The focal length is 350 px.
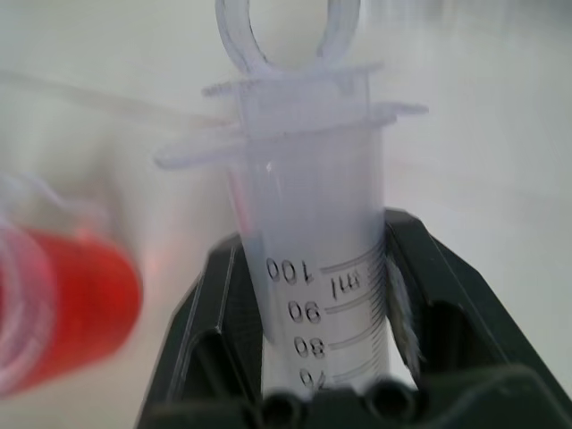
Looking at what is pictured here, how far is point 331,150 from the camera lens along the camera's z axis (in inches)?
2.56

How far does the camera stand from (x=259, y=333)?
8.0 cm

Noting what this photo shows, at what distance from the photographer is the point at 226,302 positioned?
65mm

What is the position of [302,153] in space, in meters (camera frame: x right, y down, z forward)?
(0.004, -0.011, 0.065)

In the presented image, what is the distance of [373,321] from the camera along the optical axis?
80 mm

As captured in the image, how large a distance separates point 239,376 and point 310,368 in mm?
22

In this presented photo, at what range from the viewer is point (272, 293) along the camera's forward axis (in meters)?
0.08

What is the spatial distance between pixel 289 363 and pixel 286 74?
6.4cm

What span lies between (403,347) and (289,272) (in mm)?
28

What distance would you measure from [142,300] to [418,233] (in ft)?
0.57

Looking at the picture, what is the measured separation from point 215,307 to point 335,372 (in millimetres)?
35

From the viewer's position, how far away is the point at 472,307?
61mm

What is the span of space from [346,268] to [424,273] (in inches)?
0.60

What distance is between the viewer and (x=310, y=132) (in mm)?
65

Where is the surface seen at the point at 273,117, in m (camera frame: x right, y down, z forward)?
(-0.001, -0.018, 0.066)

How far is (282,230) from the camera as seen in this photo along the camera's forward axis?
6.9cm

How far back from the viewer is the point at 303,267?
0.232 feet

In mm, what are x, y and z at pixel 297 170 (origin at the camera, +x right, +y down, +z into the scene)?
(3, -8, 65)
